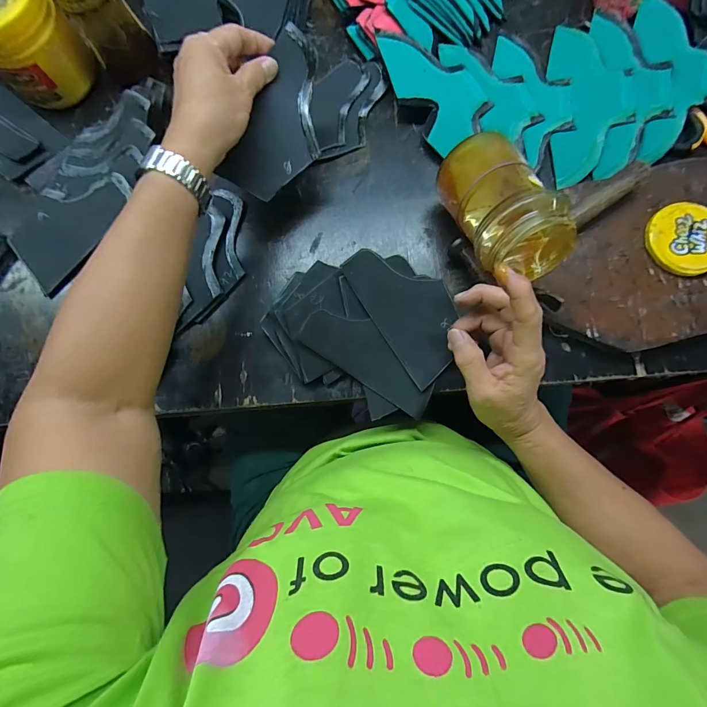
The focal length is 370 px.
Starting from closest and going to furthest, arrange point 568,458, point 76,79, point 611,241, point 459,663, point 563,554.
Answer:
point 459,663, point 563,554, point 568,458, point 611,241, point 76,79

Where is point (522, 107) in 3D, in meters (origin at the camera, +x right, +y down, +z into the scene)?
(0.185, -0.270, 0.401)

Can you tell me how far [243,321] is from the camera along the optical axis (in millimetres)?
388

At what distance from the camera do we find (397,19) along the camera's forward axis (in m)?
0.402

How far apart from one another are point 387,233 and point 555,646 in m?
0.355

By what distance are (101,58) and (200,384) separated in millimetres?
377

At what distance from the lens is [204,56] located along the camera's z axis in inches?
11.04

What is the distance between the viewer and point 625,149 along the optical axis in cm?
38.5

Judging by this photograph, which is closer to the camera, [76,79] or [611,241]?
[611,241]

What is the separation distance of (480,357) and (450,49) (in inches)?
14.42

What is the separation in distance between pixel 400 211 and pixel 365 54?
19.1 centimetres

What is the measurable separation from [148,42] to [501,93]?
1.302 feet

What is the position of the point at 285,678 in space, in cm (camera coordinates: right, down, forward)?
(-2.9, 13.8, 15.6)

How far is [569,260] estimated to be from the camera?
0.362 m

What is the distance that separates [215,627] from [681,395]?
0.750 metres

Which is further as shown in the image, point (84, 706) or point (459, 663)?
point (459, 663)

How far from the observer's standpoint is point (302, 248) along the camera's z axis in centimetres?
39.9

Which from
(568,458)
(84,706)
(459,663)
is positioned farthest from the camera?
(568,458)

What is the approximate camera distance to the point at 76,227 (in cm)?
39.5

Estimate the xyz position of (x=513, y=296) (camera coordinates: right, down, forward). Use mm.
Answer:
(116, -41, 265)

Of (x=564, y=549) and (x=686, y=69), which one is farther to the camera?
(x=686, y=69)

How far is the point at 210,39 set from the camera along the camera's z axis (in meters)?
0.287

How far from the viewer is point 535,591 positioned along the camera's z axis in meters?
0.192
